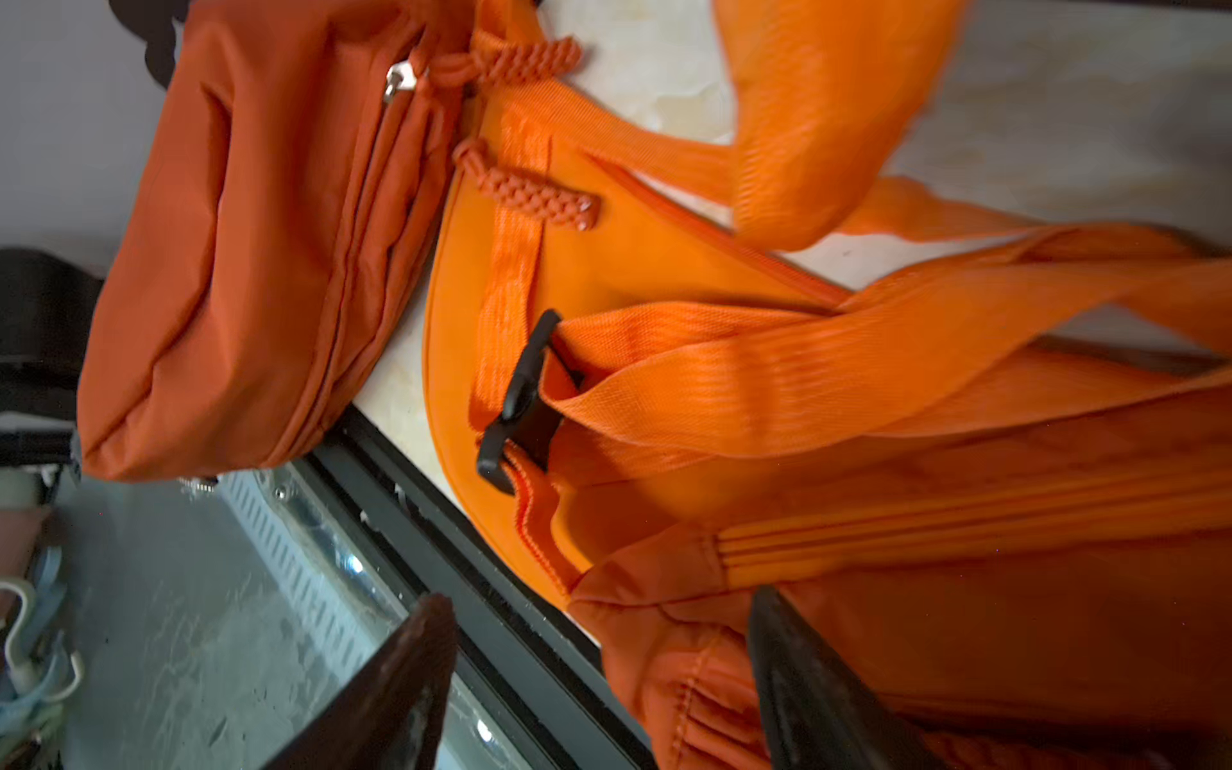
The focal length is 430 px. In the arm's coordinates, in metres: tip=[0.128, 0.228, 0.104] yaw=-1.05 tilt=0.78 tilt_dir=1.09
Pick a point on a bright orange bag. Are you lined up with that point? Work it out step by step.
Bright orange bag: pixel (598, 266)
Going straight down, the gripper lands at: (664, 574)
Gap right in the image ≈ -0.045 m
Gap up in the image ≈ 0.114 m
Image right, in the arm's axes = (cos(yaw), sin(yaw)) = (cos(-1.05), sin(-1.05)) = (0.498, -0.867)
Image up, in the arm's axes = (-sin(yaw), cos(yaw)) = (0.867, 0.498)
Move = gap right * image right + gap up * image up = -0.045 * (0.498, -0.867) + 0.114 * (0.867, 0.498) = (0.076, 0.096) m
Goal = tip + move = (0.128, 0.228) + (0.076, 0.096) = (0.204, 0.324) m
Distance to move = sqrt(0.076^2 + 0.096^2) = 0.122 m
Lined up (within 0.02 m)? 0.122 >= 0.02, so no
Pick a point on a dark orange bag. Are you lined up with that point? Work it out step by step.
Dark orange bag: pixel (253, 232)
Going straight down, the gripper lands at: (664, 574)
Gap right in the image ≈ -0.174 m
Gap up in the image ≈ 0.121 m
Image right, in the arm's axes = (cos(yaw), sin(yaw)) = (cos(-1.05), sin(-1.05)) = (0.498, -0.867)
Image up, in the arm's axes = (-sin(yaw), cos(yaw)) = (0.867, 0.498)
Move = gap right * image right + gap up * image up = -0.174 * (0.498, -0.867) + 0.121 * (0.867, 0.498) = (0.018, 0.211) m
Goal = tip + move = (0.128, 0.228) + (0.018, 0.211) = (0.146, 0.439) m
Distance to move = sqrt(0.018^2 + 0.211^2) = 0.212 m
Lined up (within 0.02 m)? 0.212 >= 0.02, so no
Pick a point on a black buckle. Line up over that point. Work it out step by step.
Black buckle: pixel (518, 398)
Going straight down, the gripper lands at: (664, 574)
Gap right in the image ≈ -0.058 m
Gap up in the image ≈ 0.051 m
Image right, in the arm's axes = (cos(yaw), sin(yaw)) = (cos(-1.05), sin(-1.05)) = (0.498, -0.867)
Image up, in the arm's axes = (-sin(yaw), cos(yaw)) = (0.867, 0.498)
Move = gap right * image right + gap up * image up = -0.058 * (0.498, -0.867) + 0.051 * (0.867, 0.498) = (0.015, 0.076) m
Goal = tip + move = (0.128, 0.228) + (0.015, 0.076) = (0.143, 0.304) m
Distance to move = sqrt(0.015^2 + 0.076^2) = 0.077 m
Lined up to begin with (within 0.02 m)? 0.077 >= 0.02, so no
